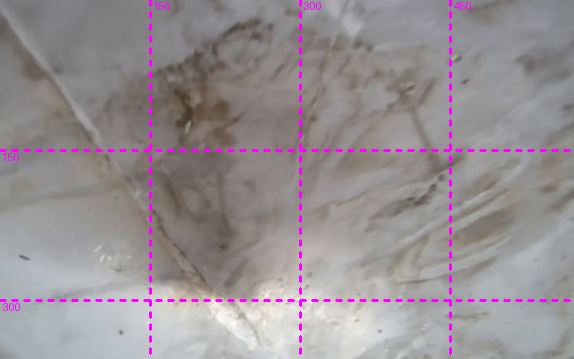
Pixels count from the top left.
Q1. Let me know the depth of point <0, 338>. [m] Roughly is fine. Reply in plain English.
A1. The camera is 0.11 metres from point <0, 338>.

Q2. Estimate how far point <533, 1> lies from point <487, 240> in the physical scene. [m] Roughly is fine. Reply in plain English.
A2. That's roughly 0.08 metres.

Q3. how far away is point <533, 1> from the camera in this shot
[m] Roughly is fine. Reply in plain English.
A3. Approximately 0.12 metres.

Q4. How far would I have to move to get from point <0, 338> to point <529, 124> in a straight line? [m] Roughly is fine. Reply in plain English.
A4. Roughly 0.22 metres.

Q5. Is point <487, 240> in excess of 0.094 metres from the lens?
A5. yes

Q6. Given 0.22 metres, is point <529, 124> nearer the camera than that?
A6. yes

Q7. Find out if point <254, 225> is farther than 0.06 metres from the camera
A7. yes

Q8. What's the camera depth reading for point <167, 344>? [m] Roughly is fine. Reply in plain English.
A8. Around 0.12 metres.

